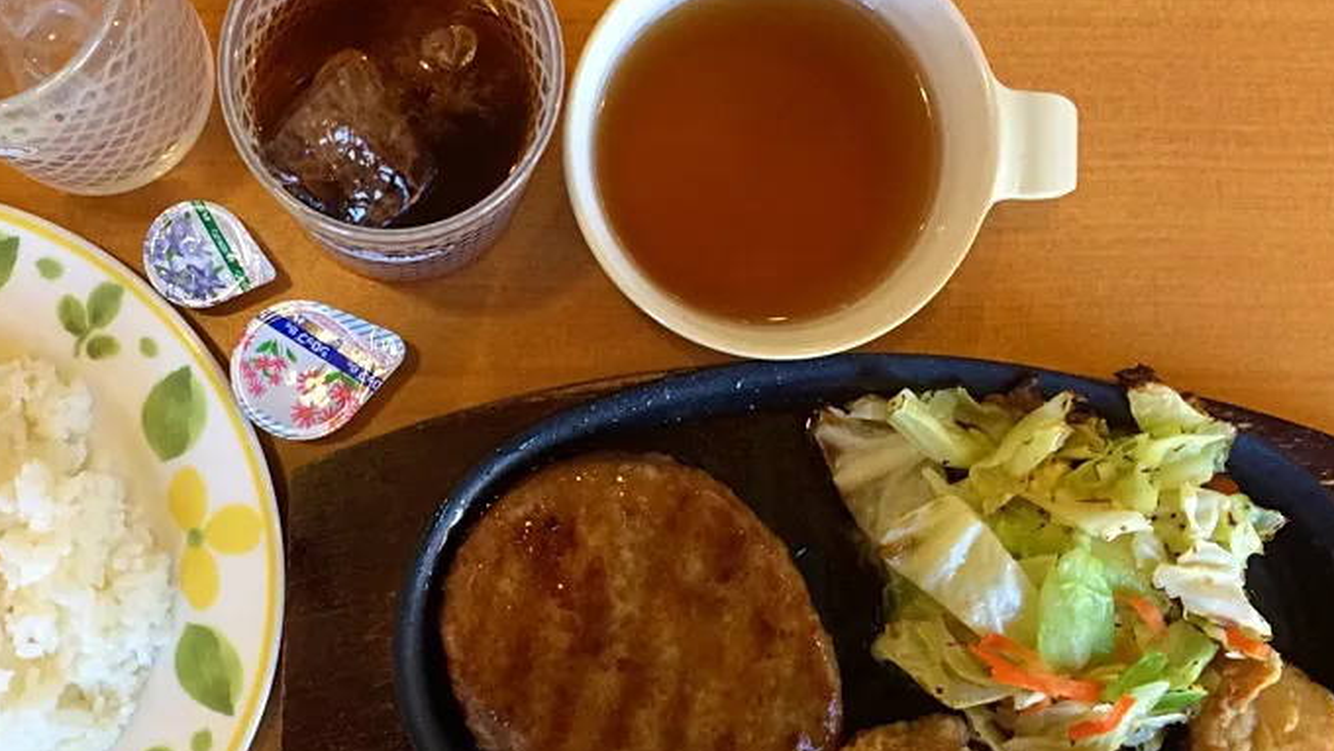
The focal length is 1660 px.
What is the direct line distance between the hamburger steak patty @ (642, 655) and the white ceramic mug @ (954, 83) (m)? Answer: About 0.169 m.
